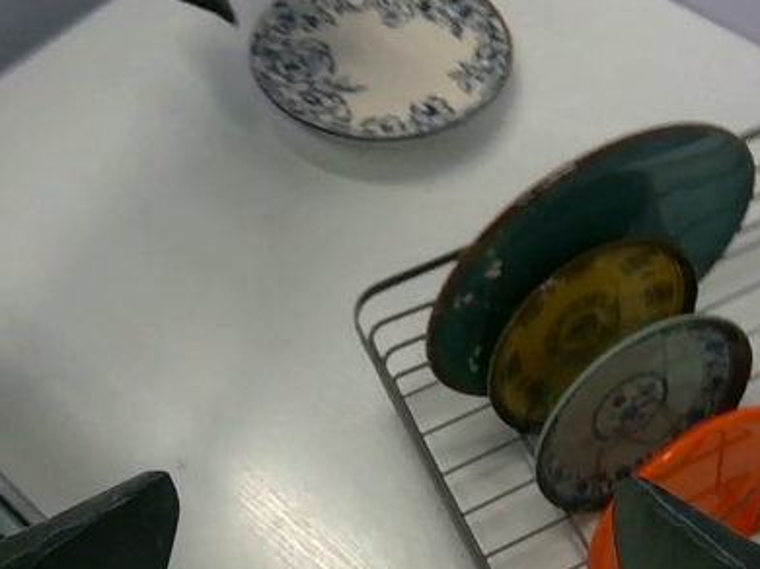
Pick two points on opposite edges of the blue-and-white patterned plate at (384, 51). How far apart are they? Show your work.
True size ~ 21.6 cm
Edges: (252, 52), (511, 52)
Apparent size = 511 - 252 = 259 px
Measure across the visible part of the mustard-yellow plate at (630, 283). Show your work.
True size ~ 13.9 cm
Edges: (490, 394), (676, 250)
Apparent size = sqrt((676 - 490)**2 + (394 - 250)**2) = 235 px
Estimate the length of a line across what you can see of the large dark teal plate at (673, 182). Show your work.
True size ~ 19.9 cm
Edges: (427, 332), (751, 156)
Apparent size = sqrt((751 - 427)**2 + (332 - 156)**2) = 369 px
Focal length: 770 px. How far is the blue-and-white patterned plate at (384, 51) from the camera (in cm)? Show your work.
Depth = focal length * true size / apparent size = 770 * 21.6 / 259 = 64.2 cm
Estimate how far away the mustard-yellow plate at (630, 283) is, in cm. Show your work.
Depth = focal length * true size / apparent size = 770 * 13.9 / 235 = 45.5 cm
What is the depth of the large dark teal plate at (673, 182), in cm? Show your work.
Depth = focal length * true size / apparent size = 770 * 19.9 / 369 = 41.5 cm
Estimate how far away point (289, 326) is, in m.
0.563
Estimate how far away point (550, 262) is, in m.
0.416
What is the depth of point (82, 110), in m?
0.653
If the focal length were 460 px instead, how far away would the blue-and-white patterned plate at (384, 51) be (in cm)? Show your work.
Depth = focal length * true size / apparent size = 460 * 21.6 / 259 = 38.4 cm
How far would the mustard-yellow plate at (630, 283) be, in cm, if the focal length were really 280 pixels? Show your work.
Depth = focal length * true size / apparent size = 280 * 13.9 / 235 = 16.6 cm
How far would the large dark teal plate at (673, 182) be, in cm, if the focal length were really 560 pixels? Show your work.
Depth = focal length * true size / apparent size = 560 * 19.9 / 369 = 30.2 cm
